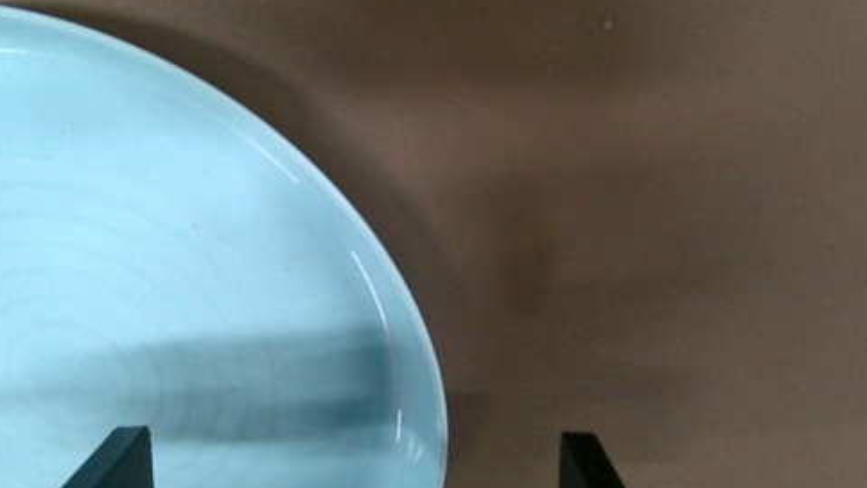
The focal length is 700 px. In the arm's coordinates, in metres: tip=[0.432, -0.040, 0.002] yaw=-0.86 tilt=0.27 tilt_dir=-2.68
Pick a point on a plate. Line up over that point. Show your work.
Plate: pixel (99, 302)
Where the gripper would land: (364, 439)
Offset right in the image ≈ -0.060 m
Offset up in the image ≈ 0.036 m
Image right, in the arm's axes = (cos(yaw), sin(yaw)) = (cos(-0.86), sin(-0.86)) = (0.652, -0.758)
Image up, in the arm's axes = (-sin(yaw), cos(yaw)) = (0.758, 0.652)
Move = offset right × image right + offset up × image up = -0.060 × (0.652, -0.758) + 0.036 × (0.758, 0.652) = (-0.012, 0.069) m
Target = tip + move = (0.432, -0.040) + (-0.012, 0.069) = (0.420, 0.029) m
Distance to move = √((-0.012)² + 0.069²) = 0.070 m
Lined up before the move (within 0.02 m)? 0.070 ≥ 0.02, so no
